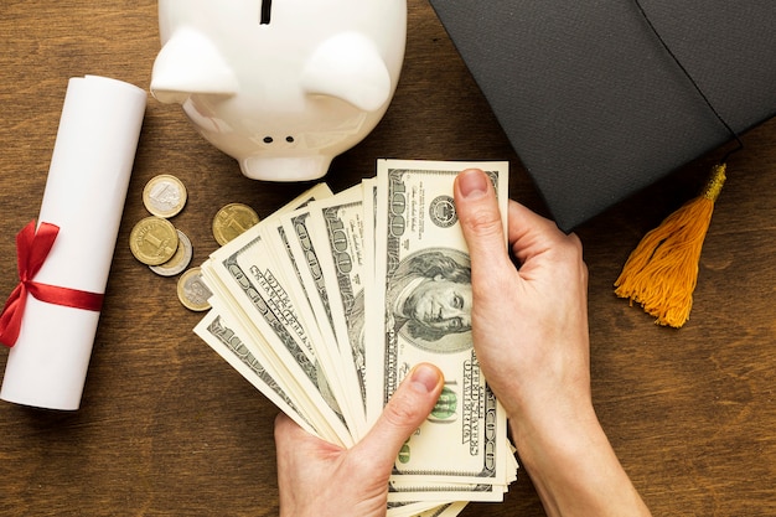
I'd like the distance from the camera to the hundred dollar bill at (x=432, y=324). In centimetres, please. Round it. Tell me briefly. Roughly 52cm.
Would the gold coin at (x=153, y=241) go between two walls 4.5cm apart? Yes.
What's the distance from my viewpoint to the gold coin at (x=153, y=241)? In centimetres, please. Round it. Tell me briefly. It's 54cm away.
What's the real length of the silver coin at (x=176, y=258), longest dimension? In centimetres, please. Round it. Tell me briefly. I'd put the silver coin at (x=176, y=258) at 2cm.
